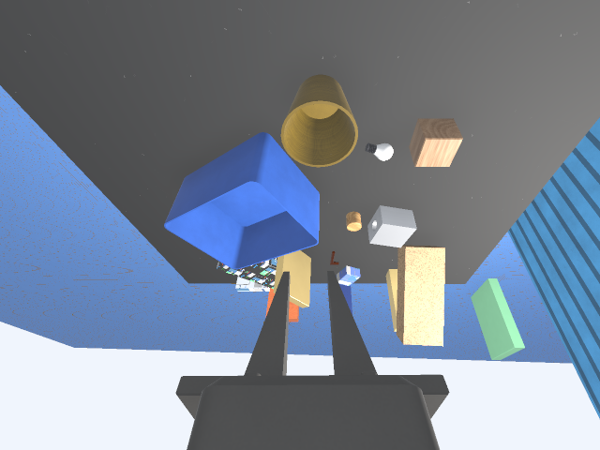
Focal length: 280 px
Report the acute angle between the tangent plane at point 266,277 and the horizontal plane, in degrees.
0 degrees
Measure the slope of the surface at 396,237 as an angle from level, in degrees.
0 degrees
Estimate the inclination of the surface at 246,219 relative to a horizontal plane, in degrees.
0 degrees
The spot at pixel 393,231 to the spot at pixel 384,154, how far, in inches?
6.2 in
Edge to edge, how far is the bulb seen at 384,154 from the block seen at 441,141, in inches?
0.9 in
